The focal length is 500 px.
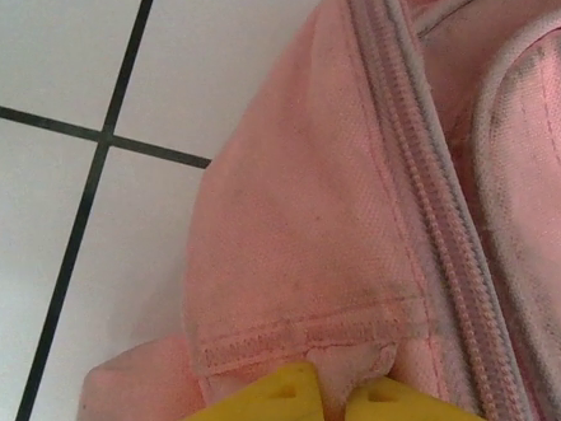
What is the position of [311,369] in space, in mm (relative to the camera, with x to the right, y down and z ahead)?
(6, 28, 89)

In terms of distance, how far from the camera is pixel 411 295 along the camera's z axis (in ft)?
0.277

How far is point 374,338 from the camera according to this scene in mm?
85

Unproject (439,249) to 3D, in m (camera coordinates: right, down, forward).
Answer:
(0.028, 0.007, 0.088)

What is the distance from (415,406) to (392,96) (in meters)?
0.055

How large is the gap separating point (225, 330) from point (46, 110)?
0.110m

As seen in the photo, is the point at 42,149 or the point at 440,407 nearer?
the point at 440,407

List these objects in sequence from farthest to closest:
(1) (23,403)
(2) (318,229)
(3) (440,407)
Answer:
(1) (23,403), (2) (318,229), (3) (440,407)

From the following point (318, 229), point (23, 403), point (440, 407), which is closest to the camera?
point (440, 407)

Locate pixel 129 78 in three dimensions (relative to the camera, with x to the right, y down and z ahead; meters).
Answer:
(-0.052, -0.045, 0.177)

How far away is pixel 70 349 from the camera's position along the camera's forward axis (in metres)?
0.162

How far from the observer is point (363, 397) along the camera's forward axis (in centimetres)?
7.8

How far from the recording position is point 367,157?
0.093 m

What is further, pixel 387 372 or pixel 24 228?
pixel 24 228

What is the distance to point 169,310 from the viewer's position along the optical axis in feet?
0.550

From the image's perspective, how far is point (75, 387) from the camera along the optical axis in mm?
161

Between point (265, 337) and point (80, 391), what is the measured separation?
3.61 inches

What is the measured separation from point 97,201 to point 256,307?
9.0cm

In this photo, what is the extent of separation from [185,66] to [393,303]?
0.127 m

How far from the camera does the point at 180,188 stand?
0.174 meters

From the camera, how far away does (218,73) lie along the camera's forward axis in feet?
0.593

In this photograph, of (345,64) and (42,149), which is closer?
(345,64)
